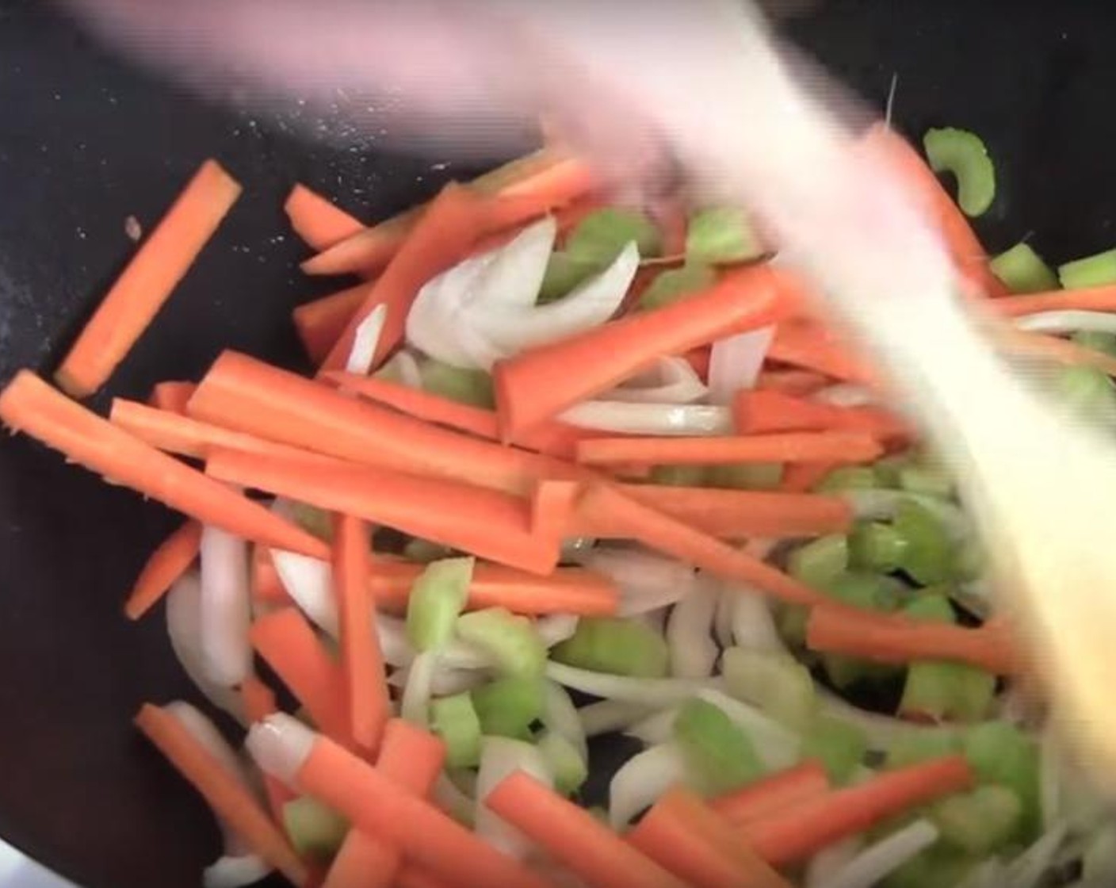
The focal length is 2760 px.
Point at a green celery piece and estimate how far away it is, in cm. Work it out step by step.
Location: (615, 648)
Opposite edges: (556, 644), (669, 653)
Span in pixels = sqrt((669 - 556)**2 + (653 - 644)**2) = 113 px
Physical span ~ 2.0 cm
Depth = focal length * physical span / span in pixels = 2760 * 2.0 / 113 = 48.8 cm
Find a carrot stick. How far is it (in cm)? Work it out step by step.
Location: (403, 504)
Opposite edges: (212, 457), (557, 544)
Span in pixels = sqrt((557 - 212)**2 + (544 - 457)**2) = 356 px
Physical span ~ 6.3 cm
Depth = focal length * physical span / span in pixels = 2760 * 6.3 / 356 = 48.8 cm
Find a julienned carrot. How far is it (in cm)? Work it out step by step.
Location: (356, 429)
Opposite edges: (199, 385), (584, 476)
Span in pixels = sqrt((584 - 199)**2 + (476 - 385)**2) = 396 px
Physical span ~ 7.1 cm
Depth = focal length * physical span / span in pixels = 2760 * 7.1 / 396 = 49.5 cm
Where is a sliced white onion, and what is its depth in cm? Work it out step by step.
Location: (193, 644)
Opposite edges: (173, 585), (242, 724)
Span in pixels = sqrt((242 - 173)**2 + (724 - 585)**2) = 155 px
Physical span ~ 2.8 cm
Depth = focal length * physical span / span in pixels = 2760 * 2.8 / 155 = 49.9 cm
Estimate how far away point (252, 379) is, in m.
0.49
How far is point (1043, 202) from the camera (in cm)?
54.0
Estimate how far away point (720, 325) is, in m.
0.51
